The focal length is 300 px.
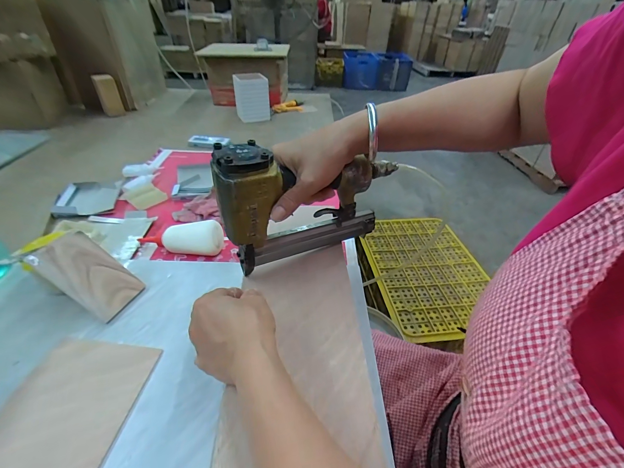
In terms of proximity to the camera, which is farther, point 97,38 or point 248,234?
point 97,38

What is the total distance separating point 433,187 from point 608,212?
1970 millimetres

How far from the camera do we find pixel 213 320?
278mm

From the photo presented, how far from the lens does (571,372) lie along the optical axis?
0.116m

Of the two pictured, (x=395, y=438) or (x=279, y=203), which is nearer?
(x=279, y=203)

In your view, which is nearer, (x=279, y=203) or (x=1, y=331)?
(x=279, y=203)

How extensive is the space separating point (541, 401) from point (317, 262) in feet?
1.035

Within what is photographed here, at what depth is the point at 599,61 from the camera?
21.0 cm

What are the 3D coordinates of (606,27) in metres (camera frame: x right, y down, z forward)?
(0.205, -0.144, 0.208)

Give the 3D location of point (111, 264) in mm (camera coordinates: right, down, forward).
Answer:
(-305, 46, 454)

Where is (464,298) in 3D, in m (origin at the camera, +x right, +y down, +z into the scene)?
(0.507, 0.213, 0.993)

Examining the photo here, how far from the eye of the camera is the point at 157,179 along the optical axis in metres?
0.783

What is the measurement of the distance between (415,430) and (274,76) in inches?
47.52

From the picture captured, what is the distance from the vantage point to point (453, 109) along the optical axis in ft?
1.079

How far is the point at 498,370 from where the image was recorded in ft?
0.575

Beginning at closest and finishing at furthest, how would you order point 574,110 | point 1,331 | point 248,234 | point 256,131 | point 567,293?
point 567,293 → point 574,110 → point 248,234 → point 1,331 → point 256,131

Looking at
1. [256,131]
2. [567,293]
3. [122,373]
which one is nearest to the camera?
[567,293]

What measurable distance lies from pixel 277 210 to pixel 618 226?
26.6 centimetres

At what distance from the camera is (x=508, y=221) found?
195.0 cm

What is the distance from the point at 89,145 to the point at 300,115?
0.750 meters

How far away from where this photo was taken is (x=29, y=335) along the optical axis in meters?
0.410

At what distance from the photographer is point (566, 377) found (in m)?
0.119

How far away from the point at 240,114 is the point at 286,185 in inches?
37.64
